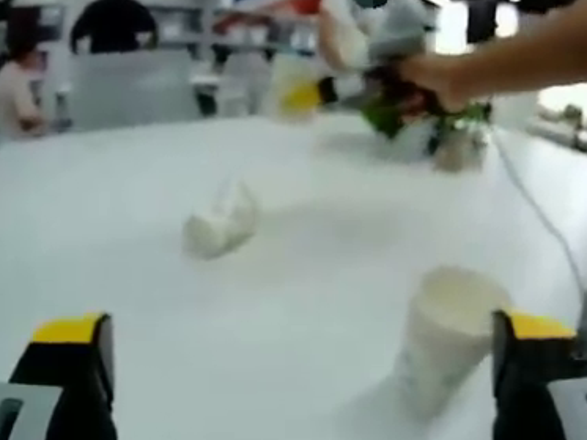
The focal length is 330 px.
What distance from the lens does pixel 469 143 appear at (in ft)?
2.548

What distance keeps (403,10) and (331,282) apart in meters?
0.320

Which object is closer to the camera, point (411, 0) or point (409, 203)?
point (411, 0)

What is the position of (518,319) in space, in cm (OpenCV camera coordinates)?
(7.9, 3.8, 9.6)

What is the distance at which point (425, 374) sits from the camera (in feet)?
0.652

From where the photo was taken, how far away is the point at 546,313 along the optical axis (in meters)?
0.314

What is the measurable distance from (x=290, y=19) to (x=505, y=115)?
4.098 meters

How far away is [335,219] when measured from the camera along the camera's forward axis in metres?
0.524

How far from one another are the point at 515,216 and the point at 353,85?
0.464m

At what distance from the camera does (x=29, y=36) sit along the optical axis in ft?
5.778

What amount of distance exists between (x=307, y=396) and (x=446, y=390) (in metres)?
0.105

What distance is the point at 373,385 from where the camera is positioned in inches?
9.89

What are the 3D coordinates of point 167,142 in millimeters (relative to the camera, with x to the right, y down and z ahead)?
(-350, -208, 865)

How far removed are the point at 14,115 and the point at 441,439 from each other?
7.678ft

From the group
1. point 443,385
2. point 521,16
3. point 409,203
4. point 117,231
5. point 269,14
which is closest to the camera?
point 443,385

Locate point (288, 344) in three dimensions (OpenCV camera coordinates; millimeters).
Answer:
(-4, 114, 292)

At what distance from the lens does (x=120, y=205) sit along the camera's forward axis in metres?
0.501

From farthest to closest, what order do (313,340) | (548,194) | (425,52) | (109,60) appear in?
(109,60) > (548,194) > (425,52) > (313,340)

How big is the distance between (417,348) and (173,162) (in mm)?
649

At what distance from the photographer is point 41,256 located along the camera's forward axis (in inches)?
13.56

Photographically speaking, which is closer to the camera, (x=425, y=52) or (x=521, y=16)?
(x=425, y=52)

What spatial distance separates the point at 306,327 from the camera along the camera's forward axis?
1.025ft

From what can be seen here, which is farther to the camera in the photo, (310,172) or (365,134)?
(365,134)
